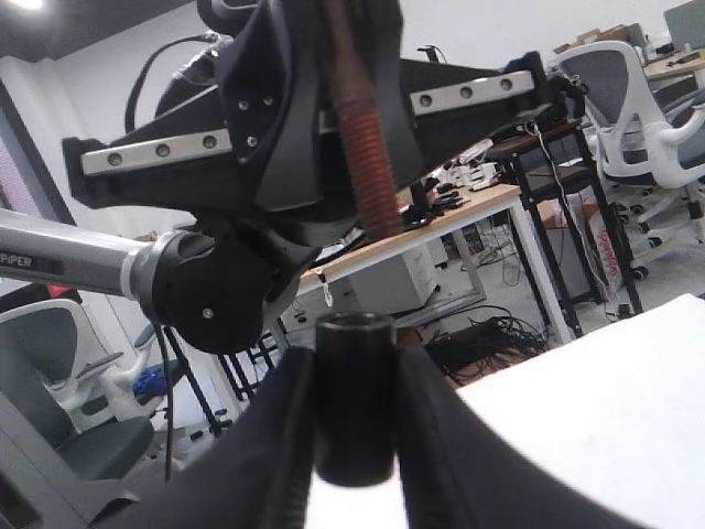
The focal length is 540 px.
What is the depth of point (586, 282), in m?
2.299
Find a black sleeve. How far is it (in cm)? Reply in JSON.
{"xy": [353, 409], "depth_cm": 10.8}
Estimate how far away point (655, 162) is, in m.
2.093
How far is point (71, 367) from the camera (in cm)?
213.4
